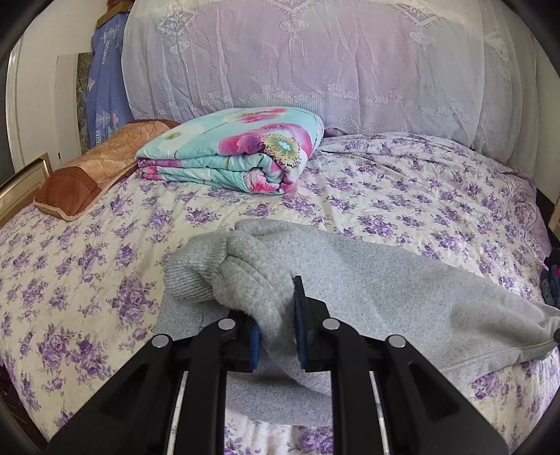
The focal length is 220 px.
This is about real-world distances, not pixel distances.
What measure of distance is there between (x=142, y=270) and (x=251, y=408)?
225 mm

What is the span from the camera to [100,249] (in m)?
0.267

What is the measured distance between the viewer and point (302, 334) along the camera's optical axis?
7.5 cm

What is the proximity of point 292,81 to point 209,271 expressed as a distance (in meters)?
0.730

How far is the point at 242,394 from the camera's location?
0.384ft

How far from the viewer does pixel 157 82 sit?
0.652m

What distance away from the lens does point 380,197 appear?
0.470m

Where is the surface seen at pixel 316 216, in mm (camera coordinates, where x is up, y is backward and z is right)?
(24, -374, 69)

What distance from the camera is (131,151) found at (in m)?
0.522

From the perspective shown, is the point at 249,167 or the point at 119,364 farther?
the point at 249,167

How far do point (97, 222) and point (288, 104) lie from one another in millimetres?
677

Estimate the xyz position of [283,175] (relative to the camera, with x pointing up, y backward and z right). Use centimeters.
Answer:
(10.4, -40.7, 1.1)

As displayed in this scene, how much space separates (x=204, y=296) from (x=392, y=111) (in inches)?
29.85

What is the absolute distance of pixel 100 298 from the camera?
194 mm

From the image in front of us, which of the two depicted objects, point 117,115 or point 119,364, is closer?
point 119,364

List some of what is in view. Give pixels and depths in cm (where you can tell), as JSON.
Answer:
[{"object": "flowered bedspread", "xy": [87, 280]}, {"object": "folded floral quilt", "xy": [238, 150], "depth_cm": 39.7}, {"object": "brown pillow", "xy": [102, 168], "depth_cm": 42.0}, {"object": "lace-covered headboard", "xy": [315, 59]}]

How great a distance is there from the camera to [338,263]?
0.222 metres
